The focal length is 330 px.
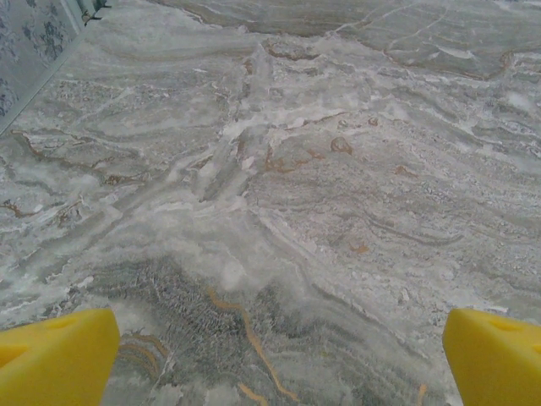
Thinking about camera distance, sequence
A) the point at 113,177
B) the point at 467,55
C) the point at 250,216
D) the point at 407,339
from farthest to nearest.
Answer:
the point at 467,55
the point at 113,177
the point at 250,216
the point at 407,339

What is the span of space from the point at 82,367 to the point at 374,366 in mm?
110

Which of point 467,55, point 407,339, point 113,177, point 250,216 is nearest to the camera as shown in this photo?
point 407,339

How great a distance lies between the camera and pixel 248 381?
5.37 inches

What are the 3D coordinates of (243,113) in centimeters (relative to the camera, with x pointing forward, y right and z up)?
(23.8, -2.3, 6.4)

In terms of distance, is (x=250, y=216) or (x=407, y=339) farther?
(x=250, y=216)

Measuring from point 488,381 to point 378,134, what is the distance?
0.562 ft

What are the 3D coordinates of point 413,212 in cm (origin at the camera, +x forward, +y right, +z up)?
(18.4, 7.7, -0.5)

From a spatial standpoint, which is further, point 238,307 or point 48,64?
point 48,64

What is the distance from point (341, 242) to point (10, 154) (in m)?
0.225

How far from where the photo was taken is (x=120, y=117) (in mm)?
240

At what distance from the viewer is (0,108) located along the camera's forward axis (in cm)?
31.1

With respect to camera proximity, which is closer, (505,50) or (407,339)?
(407,339)

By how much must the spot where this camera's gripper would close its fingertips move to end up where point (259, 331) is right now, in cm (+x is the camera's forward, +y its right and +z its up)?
(5.5, -0.8, -2.3)

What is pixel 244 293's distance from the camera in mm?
159

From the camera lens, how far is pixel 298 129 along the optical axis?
227 millimetres

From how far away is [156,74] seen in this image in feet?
0.891

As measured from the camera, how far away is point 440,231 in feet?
0.578

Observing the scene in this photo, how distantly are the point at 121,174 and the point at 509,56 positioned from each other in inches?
12.50

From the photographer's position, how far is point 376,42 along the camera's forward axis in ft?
0.958

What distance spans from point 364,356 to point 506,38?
30.8 cm

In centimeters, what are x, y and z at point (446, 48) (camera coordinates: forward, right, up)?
(28.3, 14.8, 13.3)

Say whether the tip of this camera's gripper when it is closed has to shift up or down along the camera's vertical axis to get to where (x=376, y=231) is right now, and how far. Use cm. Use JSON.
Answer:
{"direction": "up", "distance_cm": 2.0}

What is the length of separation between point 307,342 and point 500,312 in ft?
0.295

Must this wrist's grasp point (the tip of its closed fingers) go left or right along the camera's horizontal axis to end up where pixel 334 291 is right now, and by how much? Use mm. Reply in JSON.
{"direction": "right", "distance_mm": 27}

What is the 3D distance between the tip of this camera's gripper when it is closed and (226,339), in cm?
6.4

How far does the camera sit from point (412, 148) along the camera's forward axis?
213mm
